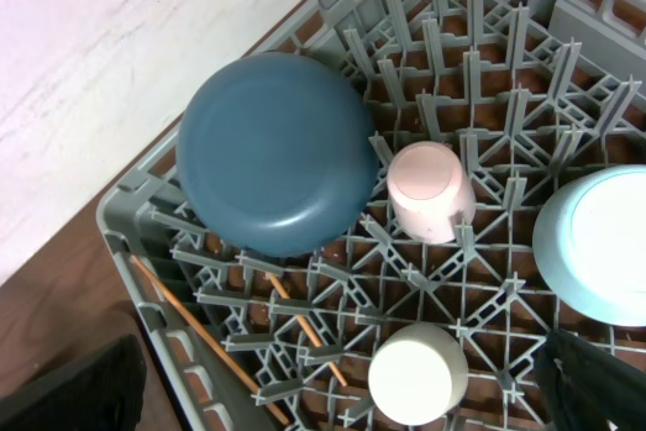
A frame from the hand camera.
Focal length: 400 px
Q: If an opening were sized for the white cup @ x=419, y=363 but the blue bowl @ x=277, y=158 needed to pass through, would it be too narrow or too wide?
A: Too narrow
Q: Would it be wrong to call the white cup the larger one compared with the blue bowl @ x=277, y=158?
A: Yes
